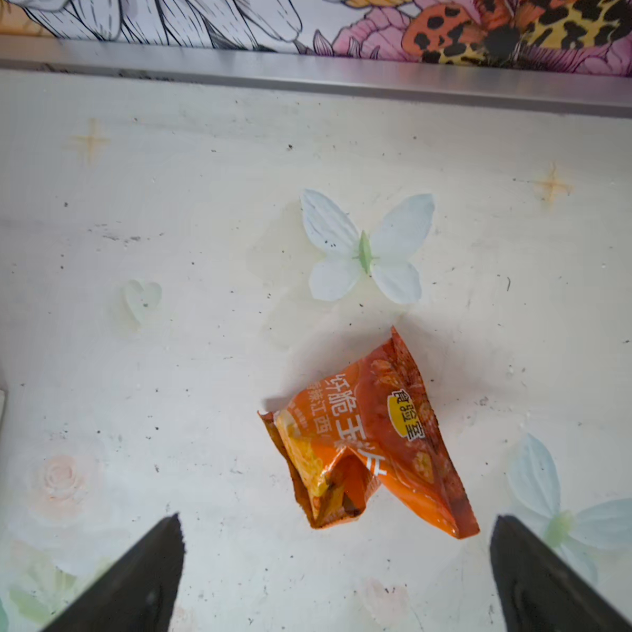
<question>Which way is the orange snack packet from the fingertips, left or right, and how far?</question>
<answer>2.1 centimeters to the right, roughly.</answer>
